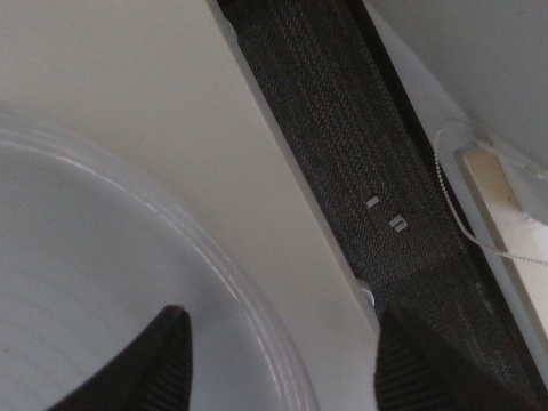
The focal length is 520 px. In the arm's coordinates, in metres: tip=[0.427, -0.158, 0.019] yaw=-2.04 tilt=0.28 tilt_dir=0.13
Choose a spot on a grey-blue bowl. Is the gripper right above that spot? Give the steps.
Grey-blue bowl: at (18, 274)
Spot straight below the gripper: (293, 315)
Gap right in the image ≈ -0.079 m
Gap up in the image ≈ 0.007 m
Image right, in the arm's axes = (cos(yaw), sin(yaw)) = (cos(-2.04), sin(-2.04)) = (-0.452, -0.892)
Image up, in the arm's axes = (-sin(yaw), cos(yaw)) = (0.892, -0.452)
Move = gap right × image right + gap up × image up = -0.079 × (-0.452, -0.892) + 0.007 × (0.892, -0.452) = (0.042, 0.067) m
Goal = tip + move = (0.427, -0.158) + (0.042, 0.067) = (0.469, -0.091) m
Distance to move = √(0.042² + 0.067²) = 0.079 m
Lined up (within 0.02 m)? 0.079 ≥ 0.02, so no
